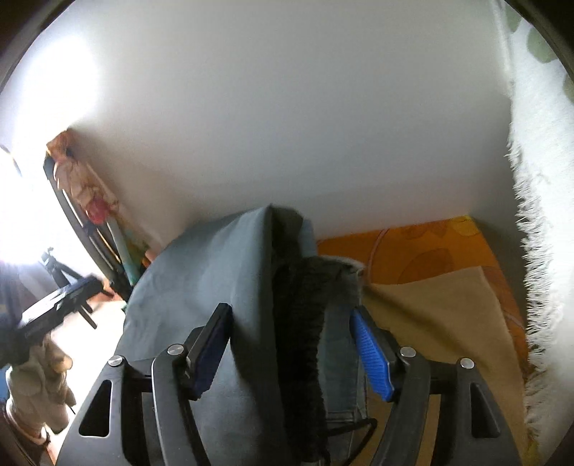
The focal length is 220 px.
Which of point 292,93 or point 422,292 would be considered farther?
point 422,292

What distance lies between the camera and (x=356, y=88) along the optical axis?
12.8 centimetres

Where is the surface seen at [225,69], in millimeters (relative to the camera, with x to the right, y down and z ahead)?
(-48, -137, 124)

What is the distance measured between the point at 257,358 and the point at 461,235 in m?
0.259

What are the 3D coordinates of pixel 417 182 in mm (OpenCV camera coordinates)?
(125, -60, 177)

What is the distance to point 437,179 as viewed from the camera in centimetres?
17.0

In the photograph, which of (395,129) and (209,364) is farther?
(395,129)

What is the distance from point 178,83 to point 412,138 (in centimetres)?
20.5

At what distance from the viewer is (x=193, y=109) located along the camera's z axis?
14.8 cm

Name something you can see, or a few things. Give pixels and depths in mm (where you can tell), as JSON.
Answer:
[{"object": "tripod", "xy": [54, 265]}, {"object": "orange patterned sheet", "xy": [423, 251], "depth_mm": 213}, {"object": "tan cloth", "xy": [448, 323], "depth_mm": 147}, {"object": "dark fuzzy band", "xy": [301, 323]}, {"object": "pants", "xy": [201, 287]}]

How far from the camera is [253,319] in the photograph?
10.7 cm

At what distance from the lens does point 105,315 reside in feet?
1.004

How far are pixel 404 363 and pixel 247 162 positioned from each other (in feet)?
0.611

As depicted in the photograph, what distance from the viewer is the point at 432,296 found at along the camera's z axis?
172mm

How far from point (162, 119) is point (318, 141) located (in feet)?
0.475

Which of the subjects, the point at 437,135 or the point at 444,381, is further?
the point at 437,135

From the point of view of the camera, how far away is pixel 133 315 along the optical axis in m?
0.199

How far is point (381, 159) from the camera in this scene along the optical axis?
0.167m
